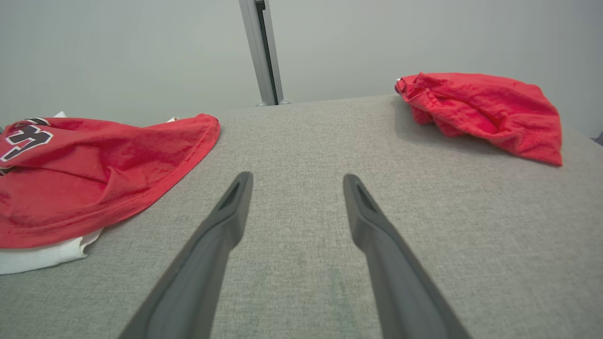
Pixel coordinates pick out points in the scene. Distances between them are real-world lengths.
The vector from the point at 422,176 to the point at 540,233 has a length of 8.7 cm.
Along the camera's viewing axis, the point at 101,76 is 62.6 cm out.
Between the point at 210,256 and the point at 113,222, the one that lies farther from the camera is the point at 113,222.
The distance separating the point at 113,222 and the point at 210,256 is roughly 18.4 cm.
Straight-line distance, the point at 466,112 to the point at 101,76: 84.3 cm.
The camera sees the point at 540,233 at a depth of 15.0 cm.
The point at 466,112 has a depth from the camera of 21.3 cm.
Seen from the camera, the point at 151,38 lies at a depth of 55.7 cm.
